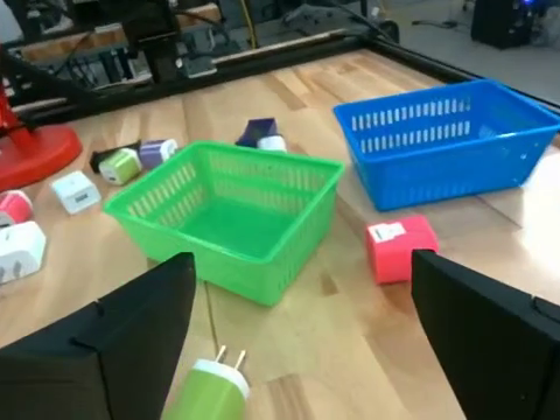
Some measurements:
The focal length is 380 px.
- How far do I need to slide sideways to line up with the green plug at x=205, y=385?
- left: 4.5 cm
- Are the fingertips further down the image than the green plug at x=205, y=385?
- no
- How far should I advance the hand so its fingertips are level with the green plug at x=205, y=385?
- around 4.6 cm
